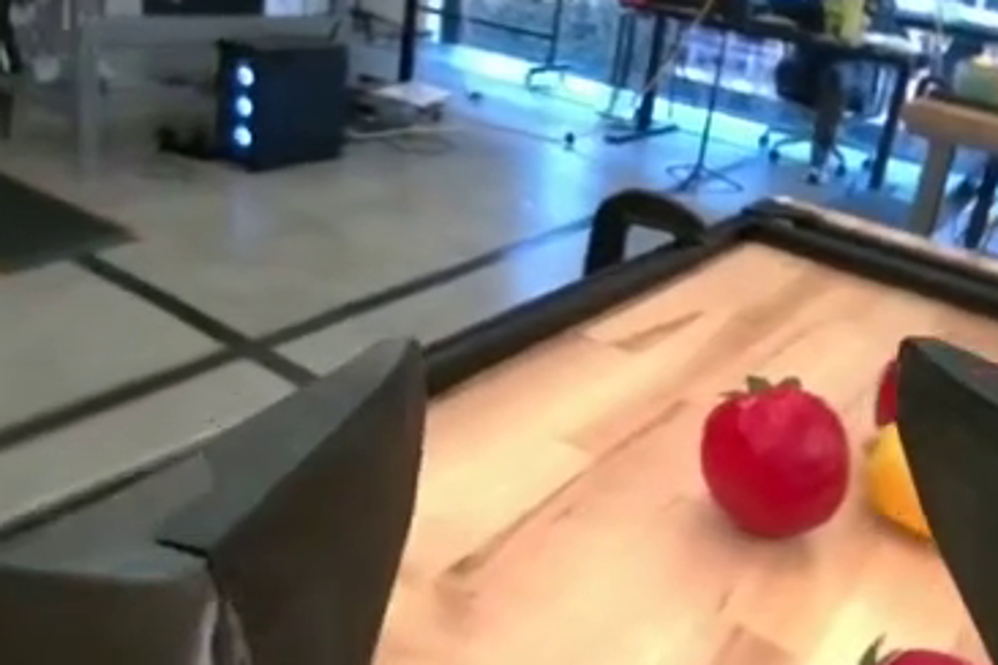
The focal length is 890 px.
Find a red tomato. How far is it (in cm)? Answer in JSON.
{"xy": [773, 426], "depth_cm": 38.1}
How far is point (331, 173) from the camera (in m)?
3.75
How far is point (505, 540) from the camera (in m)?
0.37
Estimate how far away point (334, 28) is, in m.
3.91
